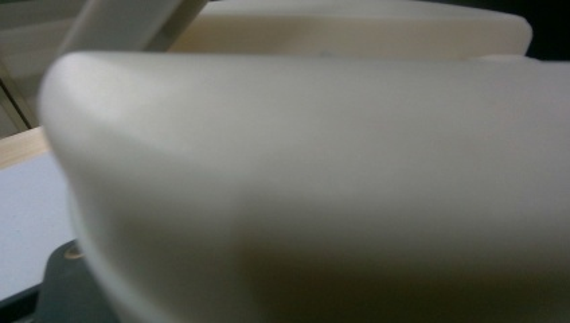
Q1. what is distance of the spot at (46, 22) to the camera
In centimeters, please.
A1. It's 102.1 centimeters away.

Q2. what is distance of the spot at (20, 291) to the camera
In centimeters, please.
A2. It's 12.8 centimeters away.

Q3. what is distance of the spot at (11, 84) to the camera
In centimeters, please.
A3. It's 101.8 centimeters away.

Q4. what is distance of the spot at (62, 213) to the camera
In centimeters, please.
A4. It's 17.1 centimeters away.

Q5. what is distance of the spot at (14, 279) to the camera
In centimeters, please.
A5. It's 13.7 centimeters away.

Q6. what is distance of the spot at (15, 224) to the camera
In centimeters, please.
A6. It's 16.4 centimeters away.

